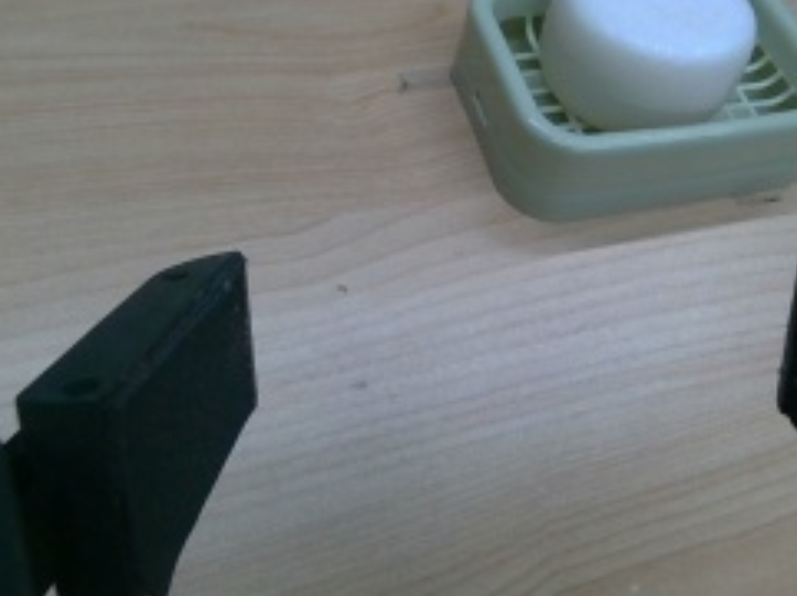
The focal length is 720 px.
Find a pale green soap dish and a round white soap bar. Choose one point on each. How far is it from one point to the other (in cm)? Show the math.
Pale green soap dish: pixel (573, 173), depth ≈ 21.8 cm
Round white soap bar: pixel (646, 44), depth ≈ 21.1 cm
Offset across the image ≈ 4.3 cm
Depth offset = 21.8 - 21.1 = 0.7 cm
Distance = √(offset across the image² + depth offset²) = √(4.3² + 0.7²) = 4.4 cm
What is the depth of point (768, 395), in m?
0.21
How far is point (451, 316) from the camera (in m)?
0.21
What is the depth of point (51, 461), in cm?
6.4
